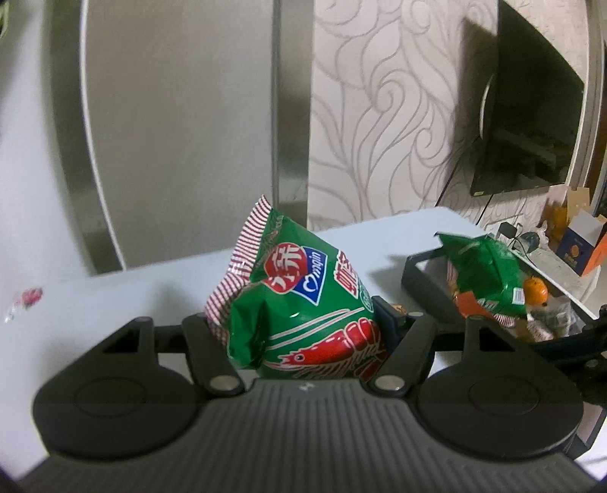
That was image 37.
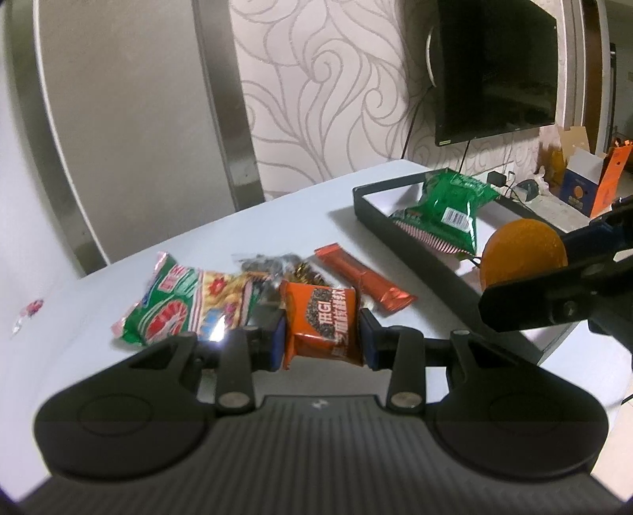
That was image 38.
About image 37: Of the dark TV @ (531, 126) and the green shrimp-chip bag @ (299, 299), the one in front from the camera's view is the green shrimp-chip bag.
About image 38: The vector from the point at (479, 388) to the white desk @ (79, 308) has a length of 437 mm.
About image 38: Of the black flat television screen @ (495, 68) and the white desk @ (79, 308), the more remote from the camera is the black flat television screen.
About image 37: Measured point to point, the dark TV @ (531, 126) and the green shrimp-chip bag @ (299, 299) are 903 mm apart.
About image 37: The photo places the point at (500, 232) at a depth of 910 mm.
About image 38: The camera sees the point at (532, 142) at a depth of 1051 mm.
